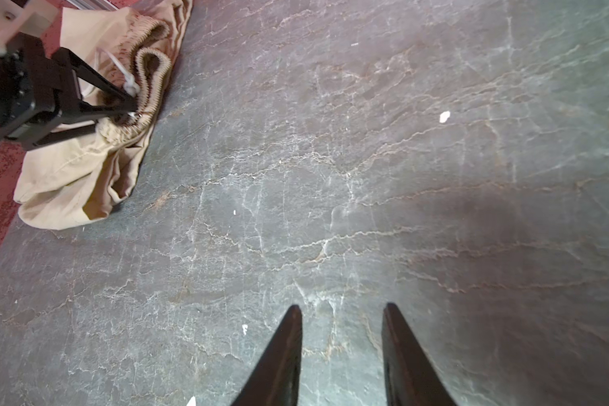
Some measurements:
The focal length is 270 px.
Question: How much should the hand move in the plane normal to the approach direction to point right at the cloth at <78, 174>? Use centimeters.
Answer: 30.9 to the left / 6.9 down

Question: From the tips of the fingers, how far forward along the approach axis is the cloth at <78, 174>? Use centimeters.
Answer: 22.9

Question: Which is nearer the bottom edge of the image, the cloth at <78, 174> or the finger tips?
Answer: the finger tips

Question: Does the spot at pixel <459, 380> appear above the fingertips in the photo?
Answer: no

